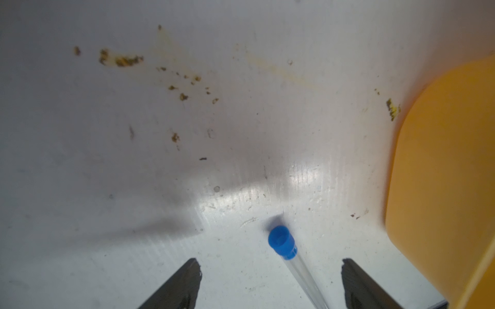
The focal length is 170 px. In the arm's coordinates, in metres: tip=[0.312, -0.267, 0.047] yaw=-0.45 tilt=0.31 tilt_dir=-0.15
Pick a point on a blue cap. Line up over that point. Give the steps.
Blue cap: at (281, 239)
Going straight down, the gripper lands at: (246, 224)
Error right in the image ≈ 0.022 m
Error up in the image ≈ -0.009 m
Image right, in the arm's axes = (cos(yaw), sin(yaw)) = (cos(-0.45), sin(-0.45)) = (0.900, -0.435)
Image up, in the arm's axes = (-sin(yaw), cos(yaw)) = (0.435, 0.900)
Move = error right * image right + error up * image up = 0.022 * (0.900, -0.435) + (-0.009) * (0.435, 0.900) = (0.016, -0.018) m
Target = tip + move = (0.312, -0.267) + (0.016, -0.018) = (0.328, -0.285) m
Length of the move = sqrt(0.016^2 + (-0.018)^2) = 0.024 m
Lined up already (within 0.02 m)? 0.024 >= 0.02, so no
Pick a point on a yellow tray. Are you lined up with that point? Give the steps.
Yellow tray: at (440, 205)
Going straight down, the gripper lands at: (246, 224)
Error right in the image ≈ 0.111 m
Error up in the image ≈ 0.021 m
Image right, in the arm's axes = (cos(yaw), sin(yaw)) = (cos(-0.45), sin(-0.45)) = (0.900, -0.435)
Image up, in the arm's axes = (-sin(yaw), cos(yaw)) = (0.435, 0.900)
Move = error right * image right + error up * image up = 0.111 * (0.900, -0.435) + 0.021 * (0.435, 0.900) = (0.109, -0.029) m
Target = tip + move = (0.312, -0.267) + (0.109, -0.029) = (0.421, -0.296) m
Length of the move = sqrt(0.109^2 + (-0.029)^2) = 0.113 m
Lined up (within 0.02 m)? 0.113 >= 0.02, so no
